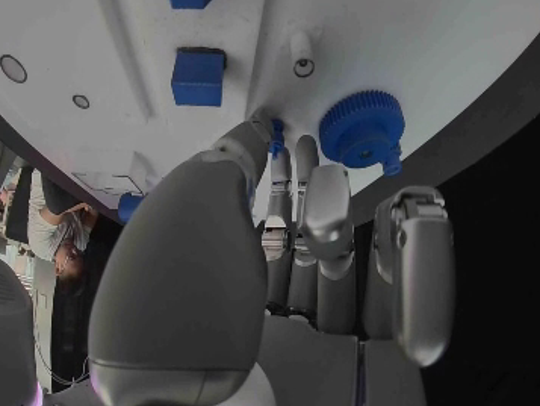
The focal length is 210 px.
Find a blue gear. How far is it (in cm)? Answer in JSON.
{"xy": [360, 126], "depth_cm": 11.3}
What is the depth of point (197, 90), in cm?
8.0
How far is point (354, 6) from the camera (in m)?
0.067
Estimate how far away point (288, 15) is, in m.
0.075
